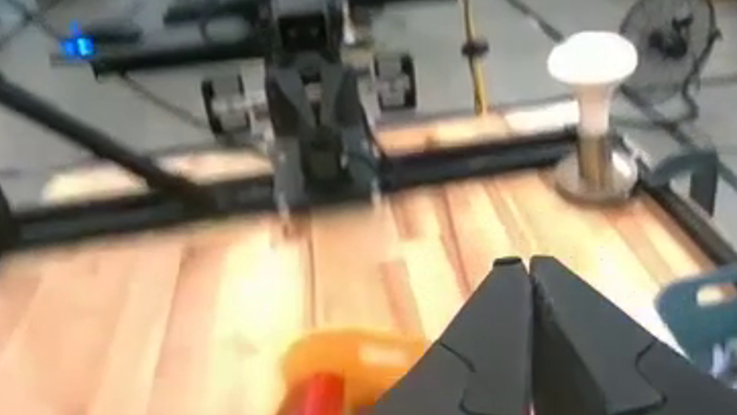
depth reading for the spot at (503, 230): 708 mm.
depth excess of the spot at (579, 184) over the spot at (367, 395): 244 mm.
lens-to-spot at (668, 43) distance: 2590 mm.
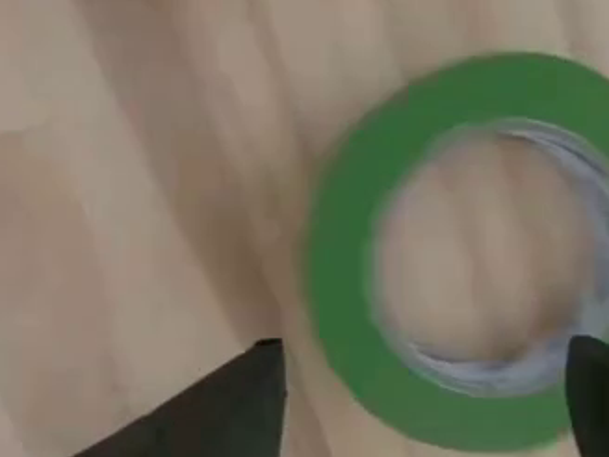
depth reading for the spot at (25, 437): 194 mm.
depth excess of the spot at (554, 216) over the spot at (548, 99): 26 mm.
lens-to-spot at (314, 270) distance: 165 mm.
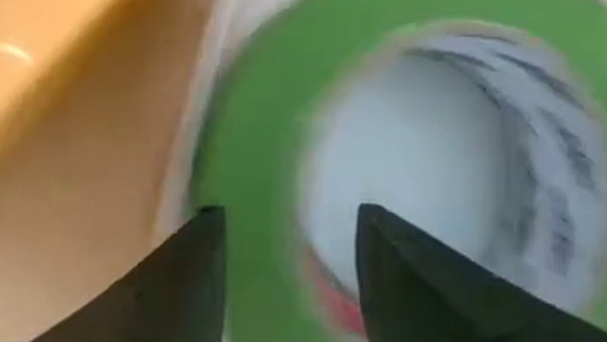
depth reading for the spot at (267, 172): 118 mm.
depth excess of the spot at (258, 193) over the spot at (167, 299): 50 mm.
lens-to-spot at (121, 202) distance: 164 mm.
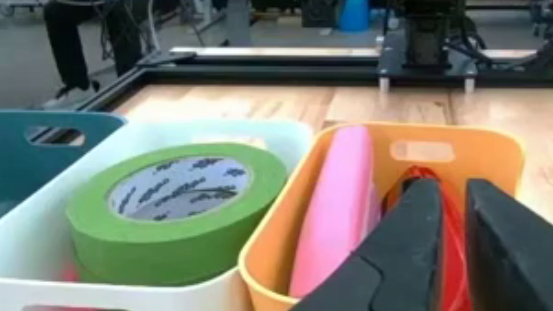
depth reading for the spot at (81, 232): 334 mm.
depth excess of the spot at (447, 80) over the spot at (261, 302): 452 mm.
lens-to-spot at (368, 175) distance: 375 mm.
